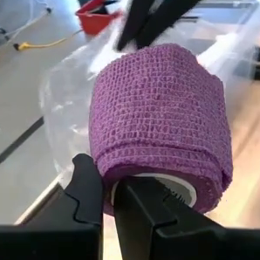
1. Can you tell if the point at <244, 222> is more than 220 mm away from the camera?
yep
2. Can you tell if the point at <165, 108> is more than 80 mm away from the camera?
yep
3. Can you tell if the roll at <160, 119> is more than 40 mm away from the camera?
yep
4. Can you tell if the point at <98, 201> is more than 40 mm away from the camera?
yep
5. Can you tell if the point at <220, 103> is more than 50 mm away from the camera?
yep
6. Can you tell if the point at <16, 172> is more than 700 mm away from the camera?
yep
